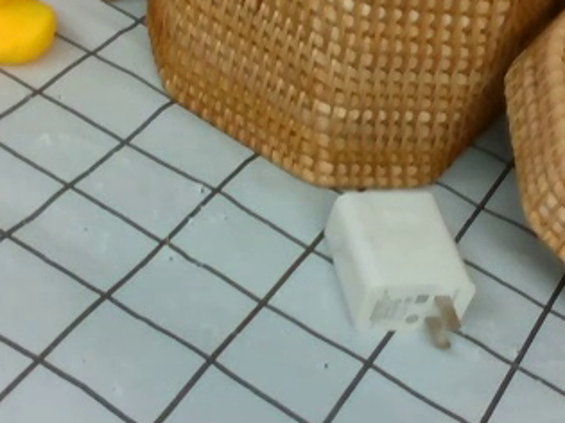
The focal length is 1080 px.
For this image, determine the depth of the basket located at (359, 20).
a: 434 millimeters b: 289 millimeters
a: 434 millimeters
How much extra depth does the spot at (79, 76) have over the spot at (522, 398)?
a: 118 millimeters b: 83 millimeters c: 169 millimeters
b: 83 millimeters
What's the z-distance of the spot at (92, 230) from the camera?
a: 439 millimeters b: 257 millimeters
a: 439 millimeters
